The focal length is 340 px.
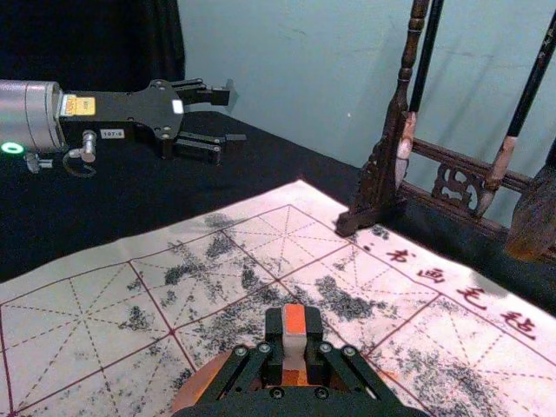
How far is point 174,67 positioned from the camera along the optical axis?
83.0 cm

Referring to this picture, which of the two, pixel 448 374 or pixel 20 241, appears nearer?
pixel 448 374

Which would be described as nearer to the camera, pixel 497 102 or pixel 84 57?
pixel 497 102

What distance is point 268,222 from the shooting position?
0.38 m

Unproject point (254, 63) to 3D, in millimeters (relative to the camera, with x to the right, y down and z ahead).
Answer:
(-39, -274, 644)

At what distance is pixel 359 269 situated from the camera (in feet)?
1.05

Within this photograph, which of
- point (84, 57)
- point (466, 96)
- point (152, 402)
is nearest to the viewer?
point (152, 402)

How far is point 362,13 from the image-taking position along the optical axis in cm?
45.2

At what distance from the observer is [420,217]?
40.3cm

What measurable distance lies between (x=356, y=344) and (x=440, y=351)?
2.32 inches

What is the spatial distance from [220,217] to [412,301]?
21.9cm

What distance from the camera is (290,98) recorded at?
0.60 metres

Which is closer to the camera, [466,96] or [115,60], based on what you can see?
[466,96]

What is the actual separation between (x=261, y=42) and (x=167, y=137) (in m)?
0.42

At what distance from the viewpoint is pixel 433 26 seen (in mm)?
266

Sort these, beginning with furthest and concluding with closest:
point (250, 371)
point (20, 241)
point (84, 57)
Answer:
point (84, 57)
point (20, 241)
point (250, 371)

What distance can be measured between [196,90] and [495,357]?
33.7 centimetres

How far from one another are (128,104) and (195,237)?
0.14 metres

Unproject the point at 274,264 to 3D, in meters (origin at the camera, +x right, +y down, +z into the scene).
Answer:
(-0.002, 0.052, 0.321)

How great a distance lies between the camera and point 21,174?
18.47 inches

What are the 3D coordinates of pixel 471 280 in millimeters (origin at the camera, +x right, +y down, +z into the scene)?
(177, 65, 307)

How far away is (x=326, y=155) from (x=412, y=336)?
366 millimetres

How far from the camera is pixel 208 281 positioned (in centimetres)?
30.2
